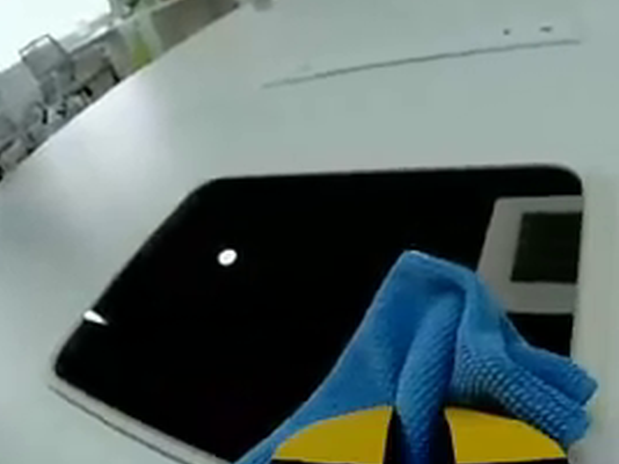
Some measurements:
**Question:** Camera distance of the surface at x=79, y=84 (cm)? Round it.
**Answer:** 356 cm

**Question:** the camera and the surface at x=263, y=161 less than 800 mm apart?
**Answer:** yes

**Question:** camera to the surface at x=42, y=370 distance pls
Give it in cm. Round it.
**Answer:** 23 cm

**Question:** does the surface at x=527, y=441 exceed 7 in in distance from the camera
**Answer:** no

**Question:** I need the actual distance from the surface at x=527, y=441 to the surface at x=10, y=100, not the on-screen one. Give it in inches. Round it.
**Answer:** 198 in

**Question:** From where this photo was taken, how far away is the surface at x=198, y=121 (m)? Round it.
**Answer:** 0.45 m

